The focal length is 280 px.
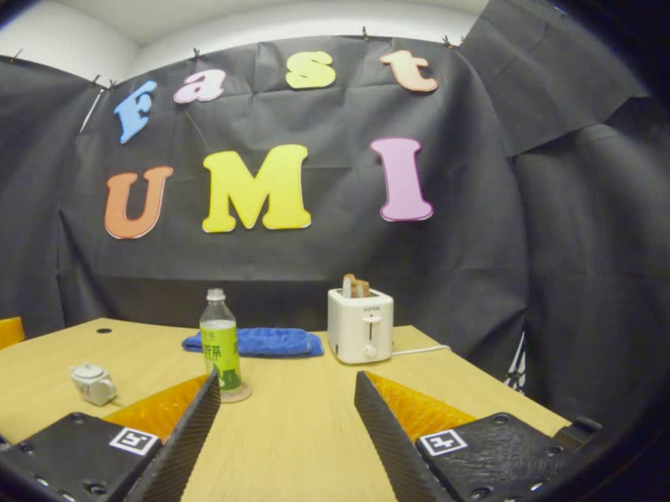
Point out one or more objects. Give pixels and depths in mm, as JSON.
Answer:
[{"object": "bottle", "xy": [219, 352], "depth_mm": 369}, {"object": "teapot", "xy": [93, 383], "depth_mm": 237}, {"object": "round coaster", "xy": [239, 394], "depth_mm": 386}]

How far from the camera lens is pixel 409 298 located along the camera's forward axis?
785 mm

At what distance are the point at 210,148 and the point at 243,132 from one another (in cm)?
13.6

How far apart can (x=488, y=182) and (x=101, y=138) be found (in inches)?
66.24

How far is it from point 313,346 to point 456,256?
0.499 meters

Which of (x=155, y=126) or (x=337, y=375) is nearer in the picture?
(x=337, y=375)

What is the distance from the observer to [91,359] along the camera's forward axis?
1.313 feet

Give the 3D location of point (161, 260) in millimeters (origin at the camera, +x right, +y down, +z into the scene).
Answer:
(-587, 34, 792)

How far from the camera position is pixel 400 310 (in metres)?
0.789

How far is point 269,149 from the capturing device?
828 mm

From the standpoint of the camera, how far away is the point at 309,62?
2.809ft

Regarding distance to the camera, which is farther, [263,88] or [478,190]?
[263,88]

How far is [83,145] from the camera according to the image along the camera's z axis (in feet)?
2.826

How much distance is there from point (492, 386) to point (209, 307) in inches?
20.63

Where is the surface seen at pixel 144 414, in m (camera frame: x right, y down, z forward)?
(-0.076, 0.079, 0.072)

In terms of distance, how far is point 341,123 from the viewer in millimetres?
831

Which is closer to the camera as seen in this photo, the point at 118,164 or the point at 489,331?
the point at 489,331

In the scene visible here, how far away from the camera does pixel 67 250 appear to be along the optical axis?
0.787 metres
